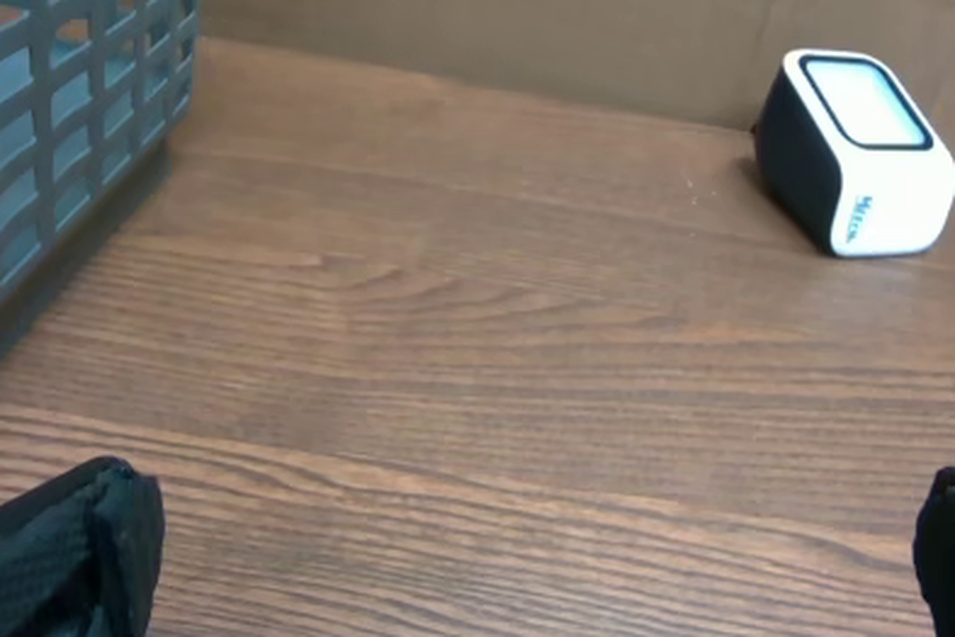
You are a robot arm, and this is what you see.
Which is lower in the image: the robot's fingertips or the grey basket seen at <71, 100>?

the robot's fingertips

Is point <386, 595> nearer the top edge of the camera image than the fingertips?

no

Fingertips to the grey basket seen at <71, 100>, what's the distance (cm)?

27.7

